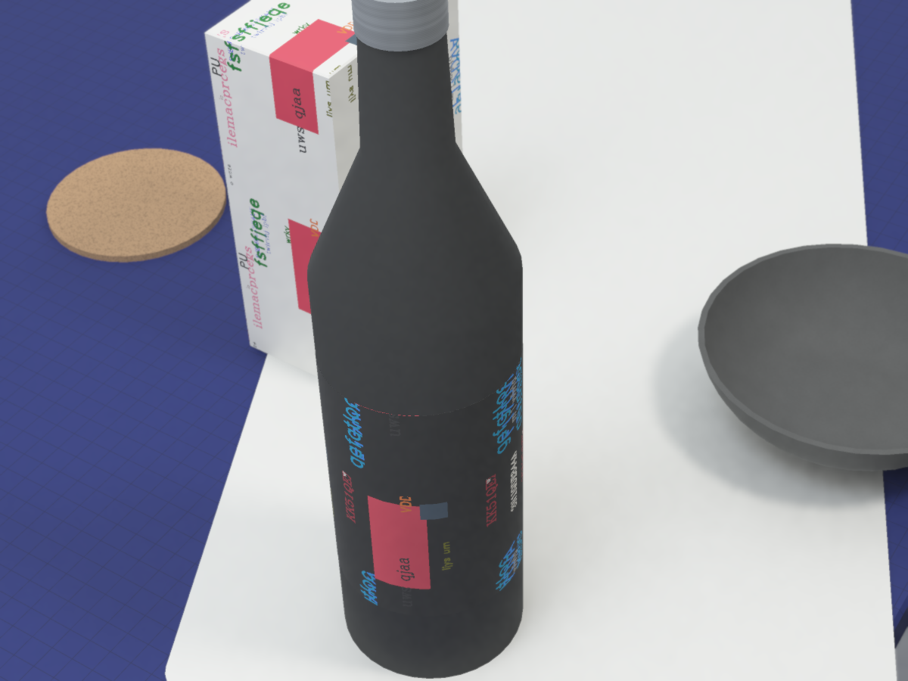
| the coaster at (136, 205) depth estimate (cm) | 94 |
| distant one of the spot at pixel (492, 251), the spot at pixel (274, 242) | spot at pixel (274, 242) |
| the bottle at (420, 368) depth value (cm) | 58 |
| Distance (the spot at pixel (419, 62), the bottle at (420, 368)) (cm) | 11 |
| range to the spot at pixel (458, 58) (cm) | 78 |
